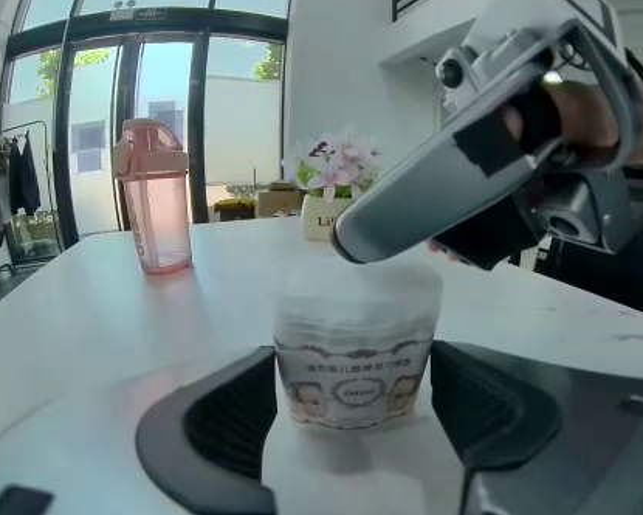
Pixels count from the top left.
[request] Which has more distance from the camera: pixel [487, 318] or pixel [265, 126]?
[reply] The farther one is pixel [265, 126].
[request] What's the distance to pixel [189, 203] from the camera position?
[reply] Looks like 2.38 meters.
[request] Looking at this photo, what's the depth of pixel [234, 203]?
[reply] 2.23 meters, roughly.
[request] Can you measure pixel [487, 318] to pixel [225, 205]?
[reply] Just about 2.36 meters.
